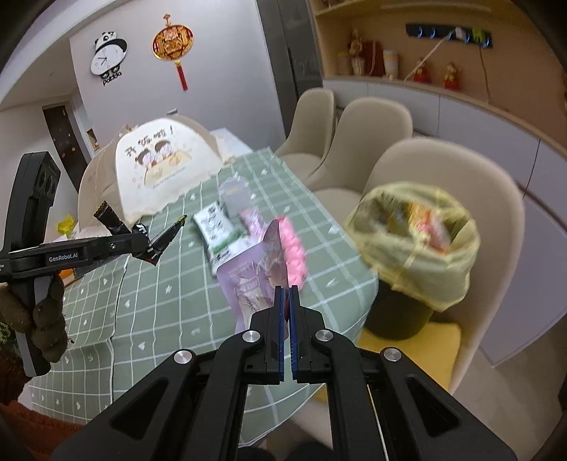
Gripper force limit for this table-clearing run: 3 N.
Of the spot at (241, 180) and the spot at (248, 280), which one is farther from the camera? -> The spot at (241, 180).
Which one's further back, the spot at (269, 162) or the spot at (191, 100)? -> The spot at (191, 100).
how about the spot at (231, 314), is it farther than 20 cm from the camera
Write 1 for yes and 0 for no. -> 1
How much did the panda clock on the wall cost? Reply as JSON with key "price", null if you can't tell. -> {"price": null}
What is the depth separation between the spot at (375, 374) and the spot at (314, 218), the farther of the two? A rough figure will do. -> Approximately 33 cm.
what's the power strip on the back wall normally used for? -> It's for plugging several electrical devices into one supply.
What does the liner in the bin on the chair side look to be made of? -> Thin yellowish plastic
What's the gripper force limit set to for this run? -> The gripper force limit is 3 N.
